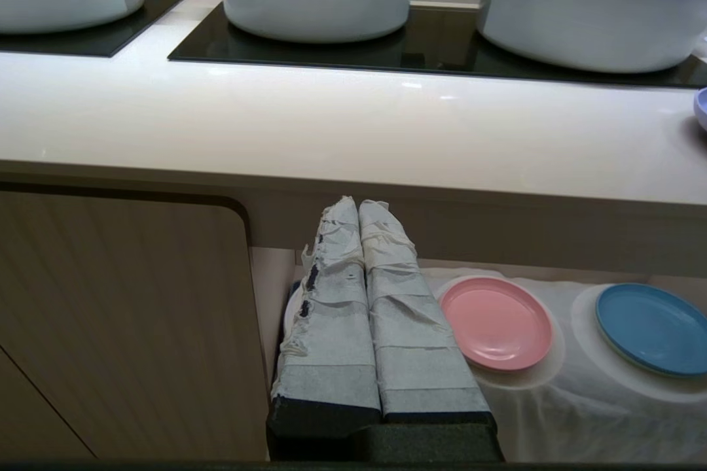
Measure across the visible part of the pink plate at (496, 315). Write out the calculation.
Physical span ≈ 19.4 cm
Edges: (479, 276), (520, 369)
Span in pixels = sqrt((520 - 479)^2 + (369 - 276)^2) = 102 px
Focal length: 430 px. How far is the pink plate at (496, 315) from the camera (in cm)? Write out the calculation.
Depth = focal length * physical span / span in pixels = 430 * 19.4 / 102 = 81.8 cm
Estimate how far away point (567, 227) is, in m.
0.43
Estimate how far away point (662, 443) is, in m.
0.74
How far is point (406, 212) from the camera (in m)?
0.43
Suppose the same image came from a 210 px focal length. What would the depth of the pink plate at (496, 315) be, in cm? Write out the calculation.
Depth = focal length * physical span / span in pixels = 210 * 19.4 / 102 = 39.9 cm
